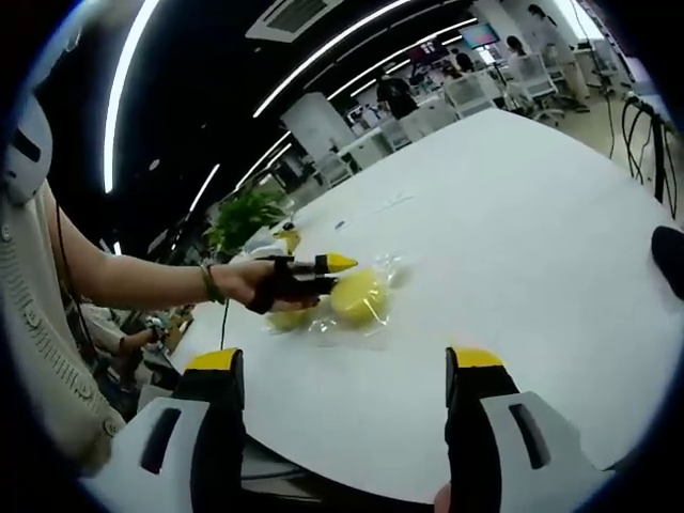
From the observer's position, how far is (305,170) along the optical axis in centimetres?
537.5

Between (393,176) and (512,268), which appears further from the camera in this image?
(393,176)

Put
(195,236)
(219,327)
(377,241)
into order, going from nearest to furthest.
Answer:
(377,241) → (219,327) → (195,236)

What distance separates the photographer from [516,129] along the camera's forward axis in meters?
0.432

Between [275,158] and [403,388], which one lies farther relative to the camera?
[275,158]

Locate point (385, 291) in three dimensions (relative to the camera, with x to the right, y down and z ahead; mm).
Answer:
(63, 58, 335)

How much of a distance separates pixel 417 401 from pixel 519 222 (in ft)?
0.875

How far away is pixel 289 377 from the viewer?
318 mm

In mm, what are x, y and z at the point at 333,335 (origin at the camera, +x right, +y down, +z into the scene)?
(-16, 129, 338)

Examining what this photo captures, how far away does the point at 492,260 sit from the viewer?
0.243 m

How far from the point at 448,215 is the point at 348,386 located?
1.073ft

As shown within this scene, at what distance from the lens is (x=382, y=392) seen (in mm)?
210

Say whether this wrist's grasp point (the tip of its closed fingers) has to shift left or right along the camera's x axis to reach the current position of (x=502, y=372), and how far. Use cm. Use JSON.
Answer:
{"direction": "right", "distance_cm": 5.7}

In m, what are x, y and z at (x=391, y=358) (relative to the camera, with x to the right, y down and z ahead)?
(0.056, 0.124, 0.240)

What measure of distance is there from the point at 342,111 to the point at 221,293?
20.027 ft

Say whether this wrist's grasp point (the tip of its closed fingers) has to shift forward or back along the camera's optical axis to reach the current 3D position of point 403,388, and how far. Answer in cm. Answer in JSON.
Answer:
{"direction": "forward", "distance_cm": 7.1}

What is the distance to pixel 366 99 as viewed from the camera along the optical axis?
484.0 cm

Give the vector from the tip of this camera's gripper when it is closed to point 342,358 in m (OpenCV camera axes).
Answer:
(-0.013, 0.091, 0.160)

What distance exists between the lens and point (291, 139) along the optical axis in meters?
5.259

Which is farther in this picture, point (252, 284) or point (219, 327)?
point (219, 327)

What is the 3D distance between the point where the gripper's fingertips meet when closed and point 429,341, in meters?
0.136

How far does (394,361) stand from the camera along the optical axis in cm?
23.3

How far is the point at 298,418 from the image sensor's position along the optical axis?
9.44 inches

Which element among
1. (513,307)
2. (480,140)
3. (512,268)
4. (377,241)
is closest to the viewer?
(513,307)

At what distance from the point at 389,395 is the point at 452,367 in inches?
6.04

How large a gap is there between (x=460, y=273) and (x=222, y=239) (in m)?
0.944

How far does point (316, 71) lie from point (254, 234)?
17.094ft
